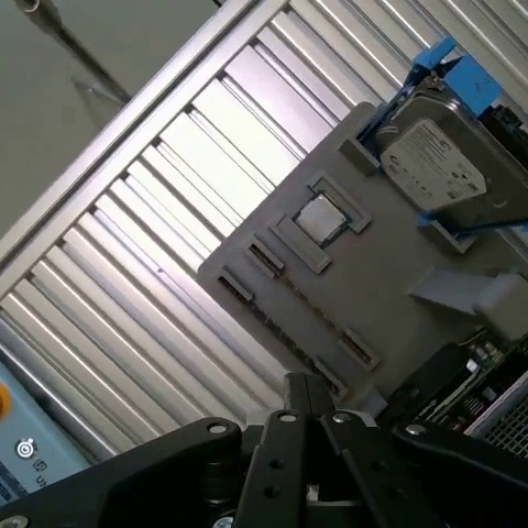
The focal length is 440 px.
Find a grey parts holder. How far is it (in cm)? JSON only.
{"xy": [318, 272], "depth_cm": 35.8}
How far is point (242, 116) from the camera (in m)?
0.37
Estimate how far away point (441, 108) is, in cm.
22.6
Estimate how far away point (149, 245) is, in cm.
37.2
